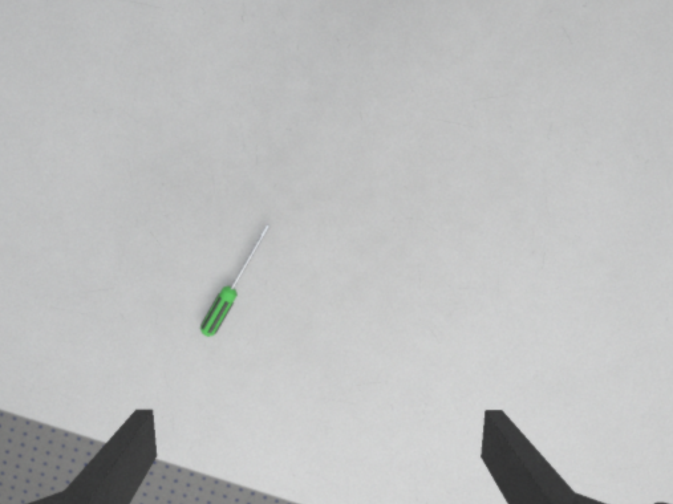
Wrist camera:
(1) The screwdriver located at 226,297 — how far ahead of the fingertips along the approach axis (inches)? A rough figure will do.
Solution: 11 inches
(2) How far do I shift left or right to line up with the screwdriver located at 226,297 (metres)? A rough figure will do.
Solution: Left by 0.08 metres
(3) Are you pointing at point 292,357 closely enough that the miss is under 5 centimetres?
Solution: No
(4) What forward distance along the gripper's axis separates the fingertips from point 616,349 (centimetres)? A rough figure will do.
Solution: 28 centimetres
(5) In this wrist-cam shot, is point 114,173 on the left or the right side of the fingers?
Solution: Left
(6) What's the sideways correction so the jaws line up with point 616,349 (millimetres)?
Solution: Right by 255 millimetres
